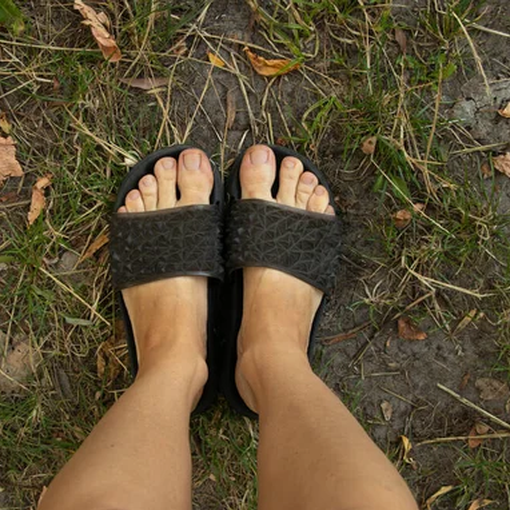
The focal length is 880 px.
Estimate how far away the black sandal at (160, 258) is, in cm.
84.9
